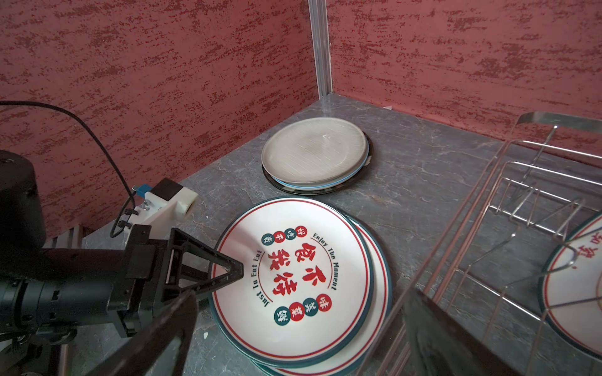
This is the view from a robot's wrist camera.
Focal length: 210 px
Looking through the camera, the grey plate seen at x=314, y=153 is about 425 mm away.
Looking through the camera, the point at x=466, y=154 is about 384 mm away.
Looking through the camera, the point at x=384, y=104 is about 585 mm away.
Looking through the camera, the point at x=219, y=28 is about 467 mm away.
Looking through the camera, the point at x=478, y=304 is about 229 mm away.
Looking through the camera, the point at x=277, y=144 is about 455 mm away.
